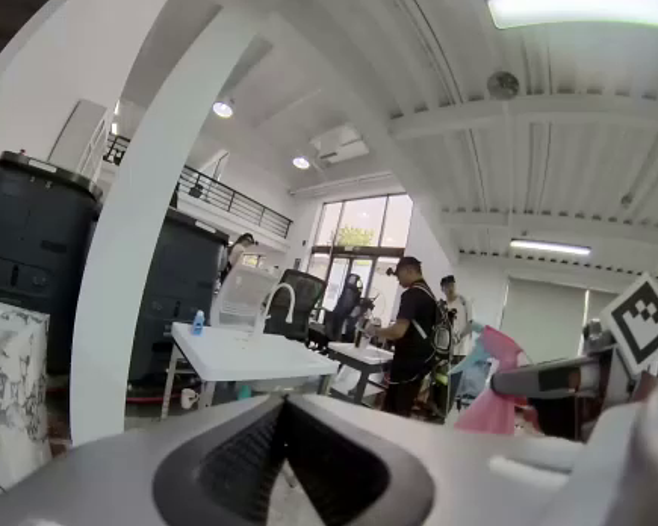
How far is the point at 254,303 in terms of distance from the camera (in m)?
1.680

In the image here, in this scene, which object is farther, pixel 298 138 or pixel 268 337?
pixel 298 138

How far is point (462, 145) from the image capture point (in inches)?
84.97

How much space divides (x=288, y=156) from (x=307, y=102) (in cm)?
238.7

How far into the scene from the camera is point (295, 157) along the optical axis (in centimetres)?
663.9

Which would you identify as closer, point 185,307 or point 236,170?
point 185,307

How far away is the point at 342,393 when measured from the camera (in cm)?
160.3

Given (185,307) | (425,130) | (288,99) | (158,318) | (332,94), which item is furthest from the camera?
(288,99)

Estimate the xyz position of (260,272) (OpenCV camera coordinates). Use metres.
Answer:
(-0.480, 0.066, 1.559)

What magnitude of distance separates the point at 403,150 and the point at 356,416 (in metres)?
2.623

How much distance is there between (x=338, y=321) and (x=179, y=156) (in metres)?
2.028

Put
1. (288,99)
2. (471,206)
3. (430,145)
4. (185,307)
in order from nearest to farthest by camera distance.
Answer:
1. (185,307)
2. (430,145)
3. (471,206)
4. (288,99)

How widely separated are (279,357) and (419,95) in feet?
7.578

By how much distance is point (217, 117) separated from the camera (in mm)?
5208

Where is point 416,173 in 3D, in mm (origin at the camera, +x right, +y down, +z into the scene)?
(1031, -1048, 2579)

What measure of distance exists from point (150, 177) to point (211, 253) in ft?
2.004

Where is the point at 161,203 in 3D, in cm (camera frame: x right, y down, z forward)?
(-57.1, -22.5, 65.3)

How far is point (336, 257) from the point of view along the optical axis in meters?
7.007

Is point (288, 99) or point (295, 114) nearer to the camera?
point (288, 99)

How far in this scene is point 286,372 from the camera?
0.809 m

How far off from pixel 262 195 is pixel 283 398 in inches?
297.44

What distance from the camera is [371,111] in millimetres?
1791

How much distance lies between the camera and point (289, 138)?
586.7 cm
